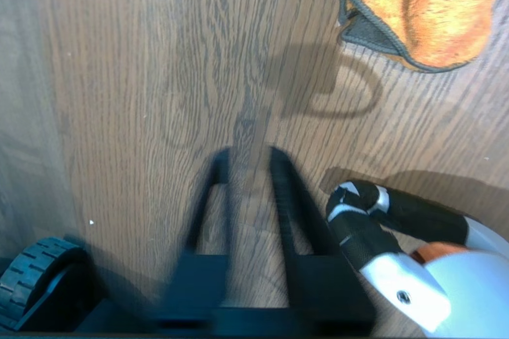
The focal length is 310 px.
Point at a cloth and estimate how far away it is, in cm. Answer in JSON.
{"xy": [420, 27], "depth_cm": 19.3}
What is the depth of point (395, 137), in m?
0.283
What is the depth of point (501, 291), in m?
0.178
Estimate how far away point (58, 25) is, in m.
0.328
